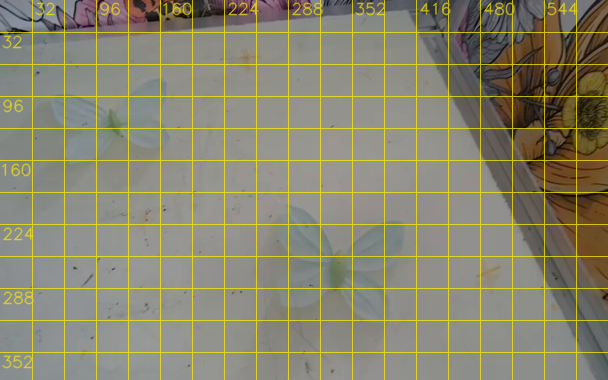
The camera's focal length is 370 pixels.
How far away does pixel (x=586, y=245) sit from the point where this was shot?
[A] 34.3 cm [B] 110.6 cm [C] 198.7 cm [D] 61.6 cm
A
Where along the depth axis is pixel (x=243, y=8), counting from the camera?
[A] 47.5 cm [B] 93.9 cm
A
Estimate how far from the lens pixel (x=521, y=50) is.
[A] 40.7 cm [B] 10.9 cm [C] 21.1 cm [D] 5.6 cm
A
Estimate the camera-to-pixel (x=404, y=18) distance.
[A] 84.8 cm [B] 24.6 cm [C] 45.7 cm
C
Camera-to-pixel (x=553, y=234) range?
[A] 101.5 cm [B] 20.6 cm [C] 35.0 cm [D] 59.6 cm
C
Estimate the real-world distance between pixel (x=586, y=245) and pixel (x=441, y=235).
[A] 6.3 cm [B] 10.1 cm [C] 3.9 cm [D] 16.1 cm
D
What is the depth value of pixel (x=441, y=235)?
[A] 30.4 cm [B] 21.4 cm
A
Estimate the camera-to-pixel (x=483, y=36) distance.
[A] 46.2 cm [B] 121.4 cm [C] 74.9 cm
A
